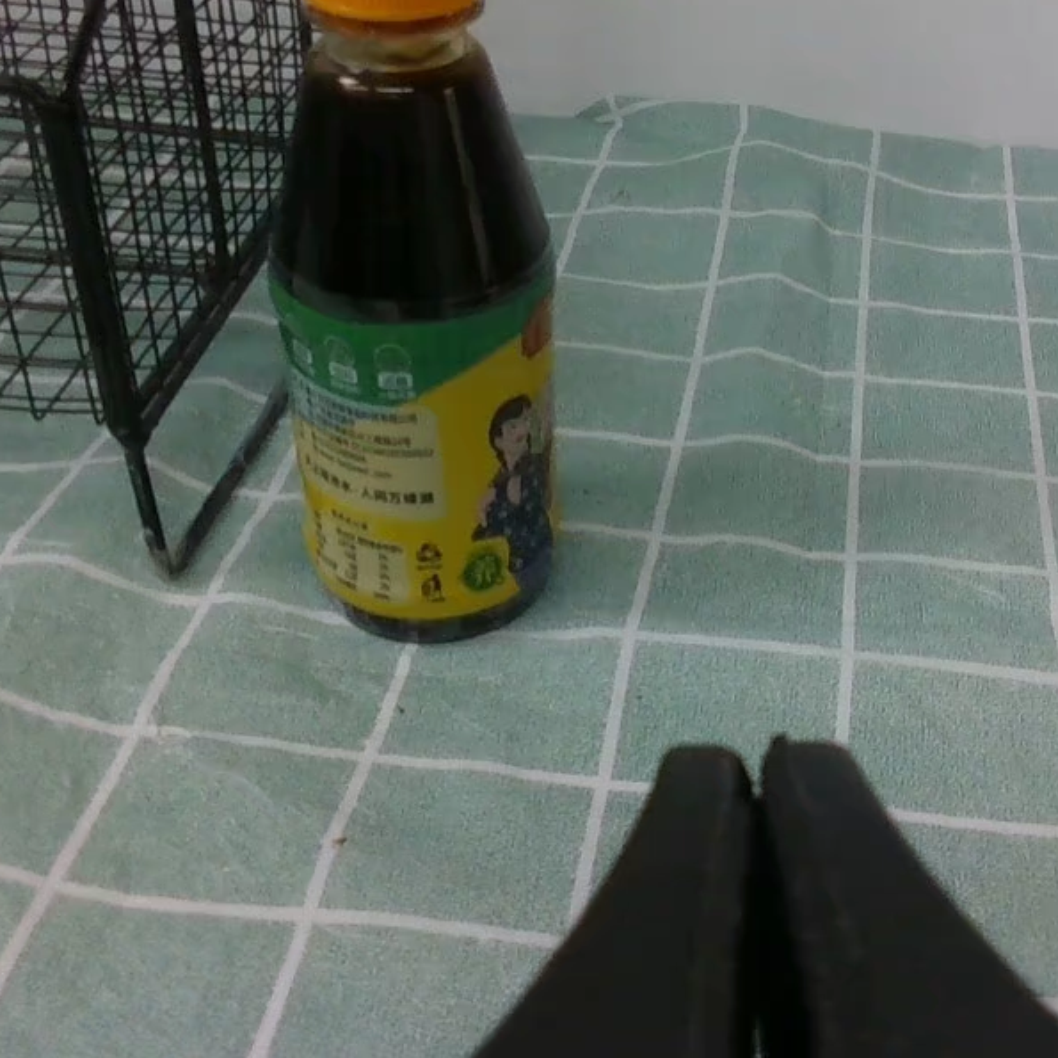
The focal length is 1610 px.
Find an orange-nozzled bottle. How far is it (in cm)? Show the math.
Location: (418, 258)
Edges: (278, 212), (543, 208)
Size in the image = √((543 - 278)² + (212 - 208)²) = 265 px
Actual size ≈ 5.1 cm
Distance = focal length × actual size / size in the image = 1610 × 5.1 / 265 = 31.0 cm
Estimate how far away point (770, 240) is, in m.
0.51
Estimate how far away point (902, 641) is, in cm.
36.9
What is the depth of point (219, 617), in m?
0.37
